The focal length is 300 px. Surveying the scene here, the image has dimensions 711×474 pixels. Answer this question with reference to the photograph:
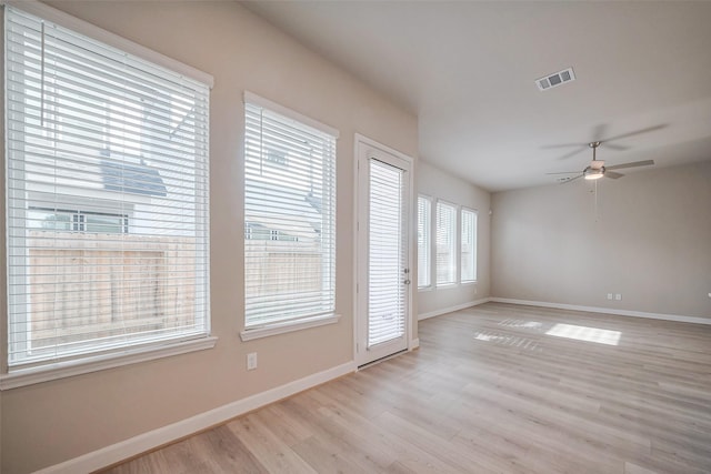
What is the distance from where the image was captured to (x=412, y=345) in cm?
390

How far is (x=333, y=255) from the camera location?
2936 millimetres

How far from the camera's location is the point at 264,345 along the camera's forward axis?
2.42 m

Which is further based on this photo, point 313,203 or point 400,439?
point 313,203

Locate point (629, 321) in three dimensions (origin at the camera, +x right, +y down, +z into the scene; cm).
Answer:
(521, 161, 573)

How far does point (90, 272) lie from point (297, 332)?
1.50m

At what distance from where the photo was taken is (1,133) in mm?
1461

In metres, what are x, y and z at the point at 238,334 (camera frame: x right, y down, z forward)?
(-0.88, 0.73, 2.25)

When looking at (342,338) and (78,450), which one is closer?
(78,450)

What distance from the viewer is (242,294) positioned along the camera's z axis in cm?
228

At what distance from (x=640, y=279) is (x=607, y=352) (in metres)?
3.54

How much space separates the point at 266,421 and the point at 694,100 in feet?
17.9

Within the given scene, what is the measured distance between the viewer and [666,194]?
19.5ft

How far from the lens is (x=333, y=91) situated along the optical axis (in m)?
2.98

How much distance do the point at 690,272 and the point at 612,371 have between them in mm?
4438

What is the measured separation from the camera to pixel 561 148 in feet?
16.2

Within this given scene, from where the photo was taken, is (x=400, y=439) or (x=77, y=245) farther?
(x=400, y=439)

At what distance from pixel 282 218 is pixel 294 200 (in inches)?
7.9

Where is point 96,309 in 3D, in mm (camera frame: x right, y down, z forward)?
(-1470, 409, 1708)

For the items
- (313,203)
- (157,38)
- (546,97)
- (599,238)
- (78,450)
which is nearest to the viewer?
(78,450)

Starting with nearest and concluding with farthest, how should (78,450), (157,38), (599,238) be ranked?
(78,450)
(157,38)
(599,238)

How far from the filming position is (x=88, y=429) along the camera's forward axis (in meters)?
1.65

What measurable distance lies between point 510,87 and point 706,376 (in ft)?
11.8
